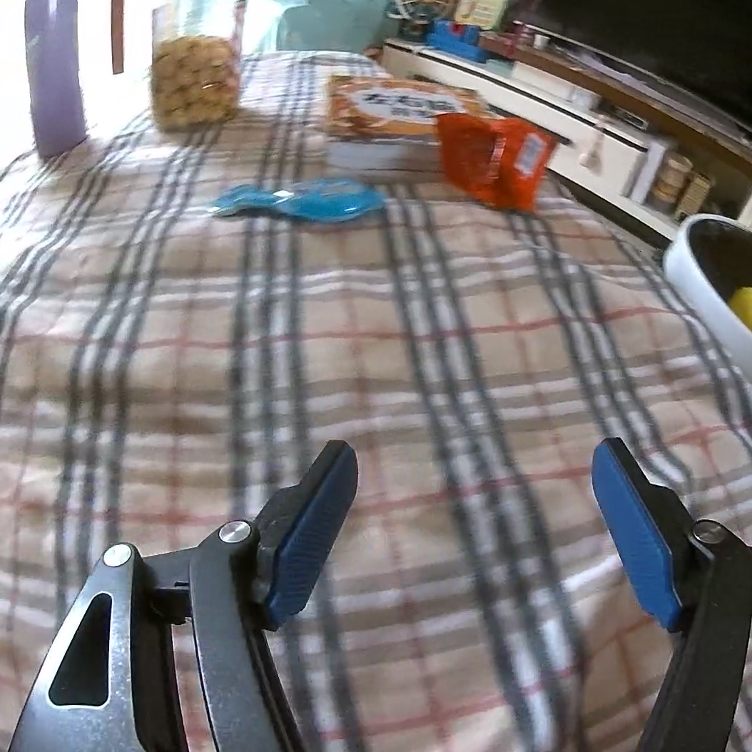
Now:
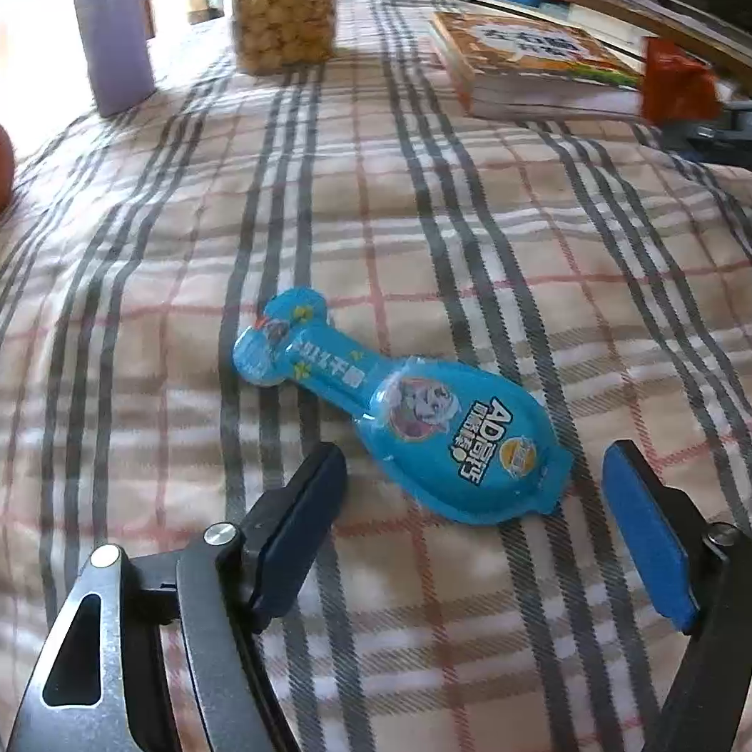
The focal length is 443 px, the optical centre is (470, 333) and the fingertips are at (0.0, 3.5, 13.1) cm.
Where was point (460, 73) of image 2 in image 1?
[325, 139]
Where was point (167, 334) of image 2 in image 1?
[40, 356]
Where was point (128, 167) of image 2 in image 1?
[46, 211]
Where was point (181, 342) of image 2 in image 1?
[48, 364]
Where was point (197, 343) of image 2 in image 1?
[57, 366]
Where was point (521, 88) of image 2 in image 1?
[375, 153]
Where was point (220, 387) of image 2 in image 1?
[69, 400]
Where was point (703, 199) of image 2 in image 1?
[520, 258]
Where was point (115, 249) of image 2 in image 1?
[21, 285]
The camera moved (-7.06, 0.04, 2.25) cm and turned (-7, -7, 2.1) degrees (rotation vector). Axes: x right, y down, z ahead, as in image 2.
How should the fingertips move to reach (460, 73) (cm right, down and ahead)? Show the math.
Same point in image 1: (325, 139)
Lens distortion: too large to triangulate
Depth by eye ≈ 26.2 cm
Right of the camera ≈ -0.6 cm
Down from the camera ≈ -17.6 cm
Offset = (right, down, depth) − fingertips = (-0.6, -17.6, 26.2) − (0.0, 3.5, 13.1) = (-0.6, -21.1, 13.1) cm
Would closing now pinch that exact spot? no
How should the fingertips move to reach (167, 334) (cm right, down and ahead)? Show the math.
Same point in image 1: (40, 356)
Lens distortion: too large to triangulate
Depth by eye ≈ 12.7 cm
Right of the camera ≈ -10.5 cm
Down from the camera ≈ 0.0 cm
Offset = (right, down, depth) − fingertips = (-10.5, 0.0, 12.7) − (0.0, 3.5, 13.1) = (-10.5, -3.5, -0.4) cm
Would closing now pinch that exact spot? no
